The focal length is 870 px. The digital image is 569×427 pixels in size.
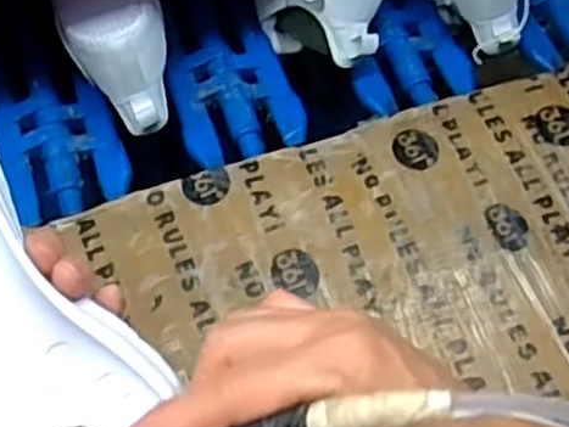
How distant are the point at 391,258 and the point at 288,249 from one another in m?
0.07

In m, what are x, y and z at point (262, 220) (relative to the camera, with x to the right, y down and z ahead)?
(-0.015, 0.004, 0.585)

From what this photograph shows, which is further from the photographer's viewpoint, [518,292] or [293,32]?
[293,32]

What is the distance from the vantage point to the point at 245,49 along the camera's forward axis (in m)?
0.70

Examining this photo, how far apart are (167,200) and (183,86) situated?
0.418 feet

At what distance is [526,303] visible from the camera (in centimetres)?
56.4

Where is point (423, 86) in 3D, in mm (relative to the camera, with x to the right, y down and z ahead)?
(108, -100, 676)

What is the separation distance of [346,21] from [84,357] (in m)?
0.35

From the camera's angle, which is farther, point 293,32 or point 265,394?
point 293,32

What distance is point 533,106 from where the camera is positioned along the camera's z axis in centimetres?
63.0

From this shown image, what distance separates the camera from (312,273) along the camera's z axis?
567mm

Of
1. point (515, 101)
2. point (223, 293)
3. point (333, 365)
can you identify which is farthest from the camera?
point (515, 101)

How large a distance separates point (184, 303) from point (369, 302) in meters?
0.12

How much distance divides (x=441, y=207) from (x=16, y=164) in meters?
0.31

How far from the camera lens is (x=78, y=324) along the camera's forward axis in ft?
1.19

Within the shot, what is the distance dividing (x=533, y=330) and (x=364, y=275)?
10.8 cm

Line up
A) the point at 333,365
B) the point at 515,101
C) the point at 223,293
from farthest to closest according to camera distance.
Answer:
the point at 515,101 > the point at 223,293 > the point at 333,365

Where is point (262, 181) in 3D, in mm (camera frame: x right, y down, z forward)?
(-16, -23, 597)

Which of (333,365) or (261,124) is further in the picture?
(261,124)

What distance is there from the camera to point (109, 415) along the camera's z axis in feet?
1.24

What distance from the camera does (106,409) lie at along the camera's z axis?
0.38 metres

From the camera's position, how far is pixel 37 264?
358mm

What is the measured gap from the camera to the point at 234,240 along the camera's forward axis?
57.7 centimetres
